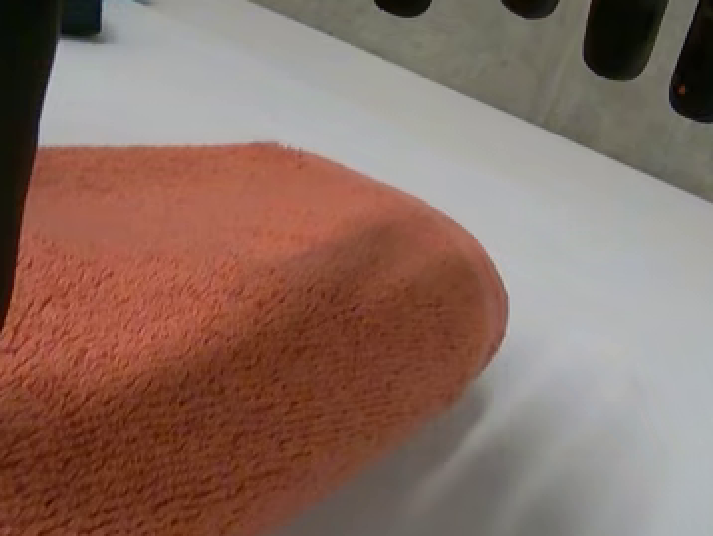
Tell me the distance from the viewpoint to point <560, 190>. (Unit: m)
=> 0.512
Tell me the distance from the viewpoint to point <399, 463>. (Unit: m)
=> 0.234
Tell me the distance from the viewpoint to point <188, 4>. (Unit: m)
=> 0.711
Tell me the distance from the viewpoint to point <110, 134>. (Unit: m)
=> 0.393
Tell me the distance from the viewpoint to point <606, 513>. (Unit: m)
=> 0.237
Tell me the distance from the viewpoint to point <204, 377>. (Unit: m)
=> 0.153
